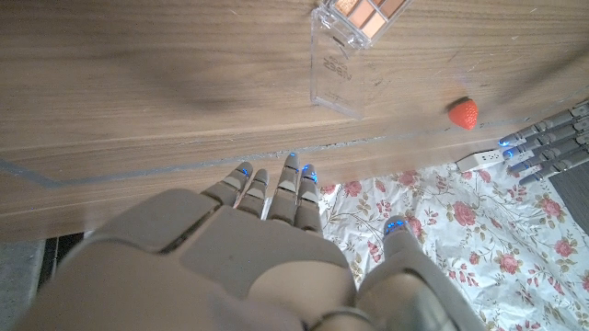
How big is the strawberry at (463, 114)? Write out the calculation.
True size ≈ 4.6 cm
Edge pixels: (459, 104), (471, 129)
Apparent size = sqrt((471 - 459)^2 + (129 - 104)^2) = 28 px
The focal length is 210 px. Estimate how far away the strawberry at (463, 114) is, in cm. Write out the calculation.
Distance = focal length * true size / apparent size = 210 * 4.6 / 28 = 34.5 cm
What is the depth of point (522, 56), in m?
0.30
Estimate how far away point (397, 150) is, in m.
0.52
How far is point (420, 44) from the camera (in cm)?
23.2
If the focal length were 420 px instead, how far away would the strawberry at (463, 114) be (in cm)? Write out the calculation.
Distance = focal length * true size / apparent size = 420 * 4.6 / 28 = 69.0 cm
